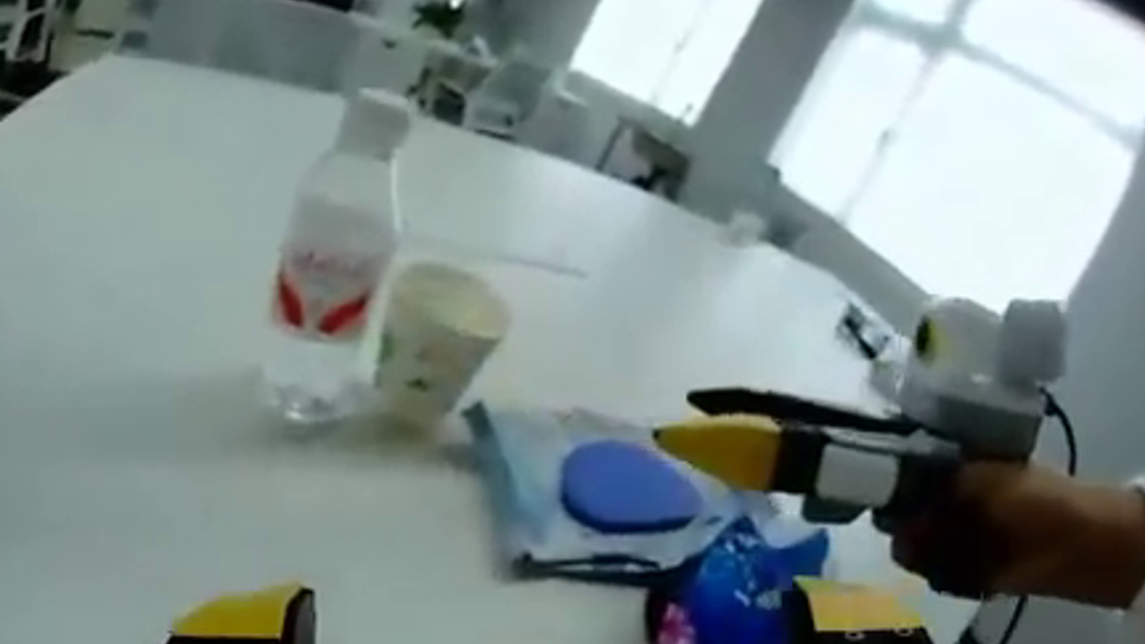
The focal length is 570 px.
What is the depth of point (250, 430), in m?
0.271
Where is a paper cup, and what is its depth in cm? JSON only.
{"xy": [449, 322], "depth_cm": 28.5}
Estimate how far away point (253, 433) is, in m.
0.271
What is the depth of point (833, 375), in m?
0.830
